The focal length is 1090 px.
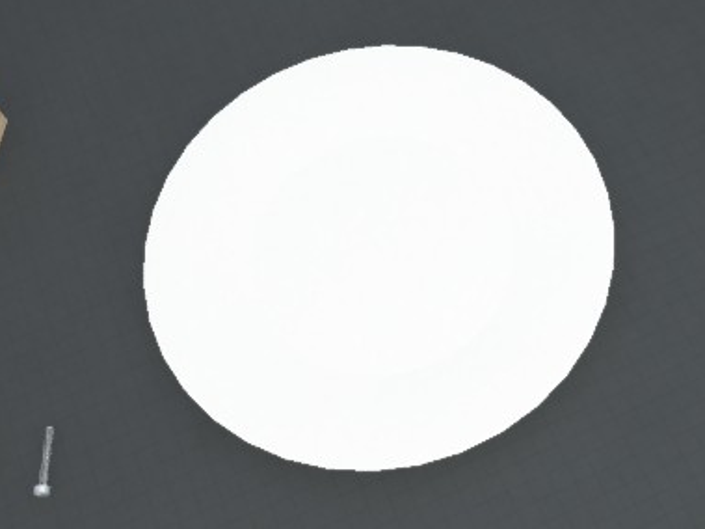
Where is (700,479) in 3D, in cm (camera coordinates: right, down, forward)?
(17.0, 10.6, 52.2)

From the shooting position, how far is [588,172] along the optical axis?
0.583 m

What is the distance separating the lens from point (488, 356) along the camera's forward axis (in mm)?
557

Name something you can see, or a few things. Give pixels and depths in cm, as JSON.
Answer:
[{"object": "plate", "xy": [378, 257], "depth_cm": 59.6}]

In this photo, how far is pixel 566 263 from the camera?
1.863 ft

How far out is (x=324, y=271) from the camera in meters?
0.598

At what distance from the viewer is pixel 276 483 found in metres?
0.557

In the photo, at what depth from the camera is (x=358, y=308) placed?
585 millimetres

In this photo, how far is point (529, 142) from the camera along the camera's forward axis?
60.2 centimetres

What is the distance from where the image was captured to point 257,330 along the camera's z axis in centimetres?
58.7

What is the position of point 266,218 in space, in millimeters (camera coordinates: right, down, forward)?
(-46, -25, 617)
